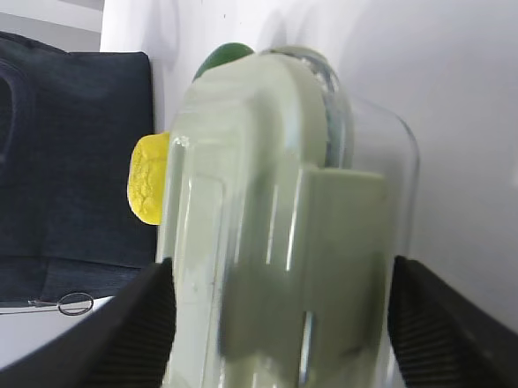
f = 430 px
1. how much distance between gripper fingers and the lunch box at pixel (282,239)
2 cm
